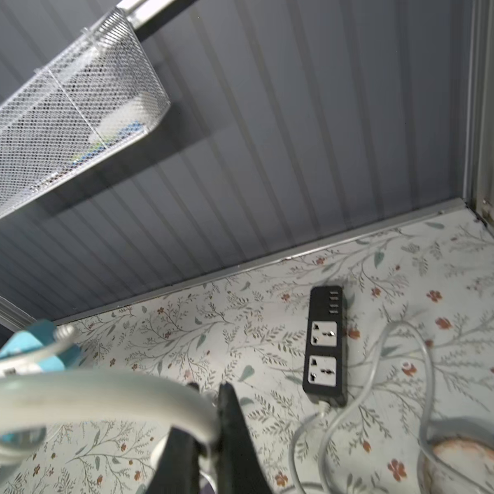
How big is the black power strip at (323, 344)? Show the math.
Physical size: about 15.6 cm
Opposite edges: (322, 286), (325, 400)
Apparent size = sqrt((325 - 322)^2 + (400 - 286)^2) = 114 px
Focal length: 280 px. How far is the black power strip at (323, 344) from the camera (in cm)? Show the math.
Depth = focal length * physical size / apparent size = 280 * 15.6 / 114 = 38.3 cm
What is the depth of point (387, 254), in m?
0.460
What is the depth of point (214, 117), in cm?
44.1
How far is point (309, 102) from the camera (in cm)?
41.2
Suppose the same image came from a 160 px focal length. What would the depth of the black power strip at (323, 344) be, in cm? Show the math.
Depth = focal length * physical size / apparent size = 160 * 15.6 / 114 = 21.9 cm
